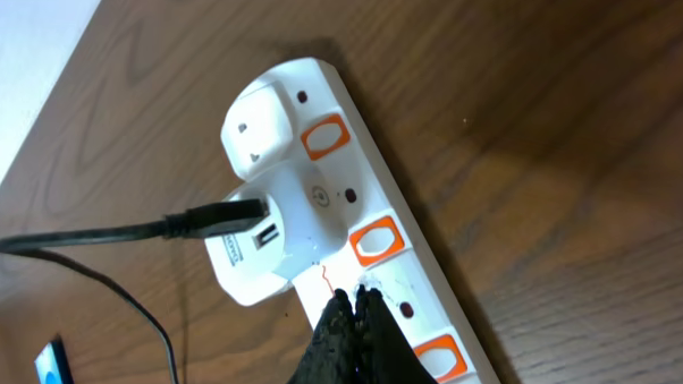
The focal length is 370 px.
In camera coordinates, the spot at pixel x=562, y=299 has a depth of 14.3 cm.
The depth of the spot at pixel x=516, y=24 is 15.0 cm.
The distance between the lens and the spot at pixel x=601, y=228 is 13.6 cm.
